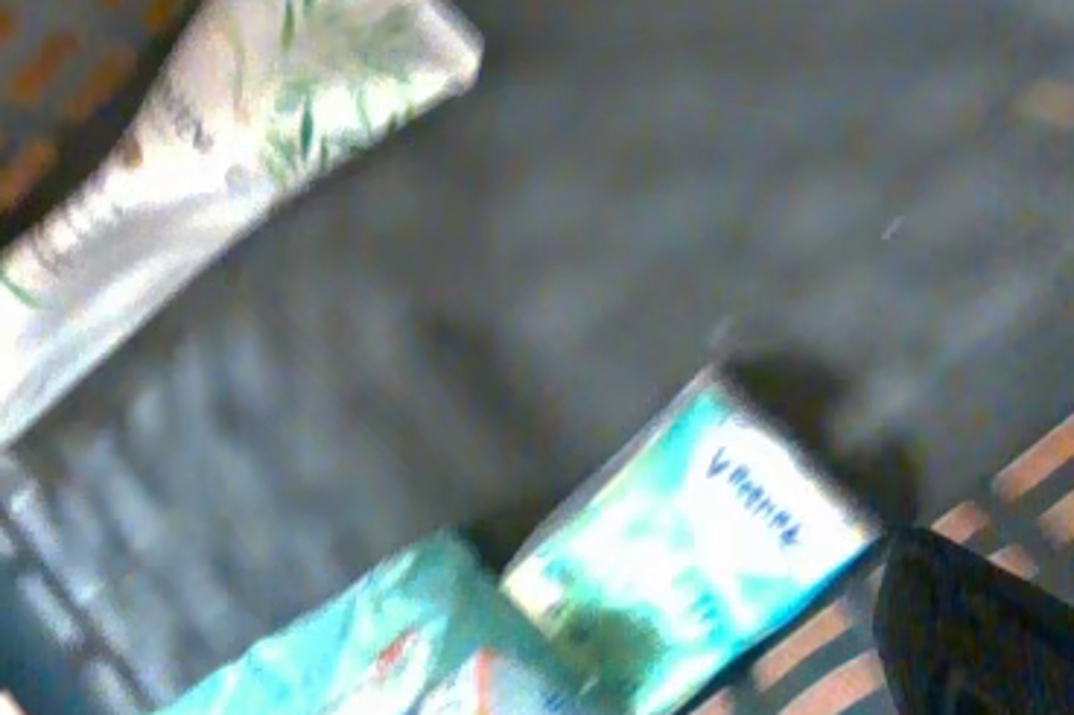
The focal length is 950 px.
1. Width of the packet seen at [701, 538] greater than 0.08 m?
Nope.
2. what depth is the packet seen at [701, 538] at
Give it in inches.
9.1 in.
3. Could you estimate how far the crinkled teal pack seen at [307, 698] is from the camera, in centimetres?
24.9 cm.
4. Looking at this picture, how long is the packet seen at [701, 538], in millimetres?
79 mm.
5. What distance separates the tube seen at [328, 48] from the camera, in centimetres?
24.4 cm.
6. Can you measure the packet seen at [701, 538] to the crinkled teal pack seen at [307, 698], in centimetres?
11.1 cm.
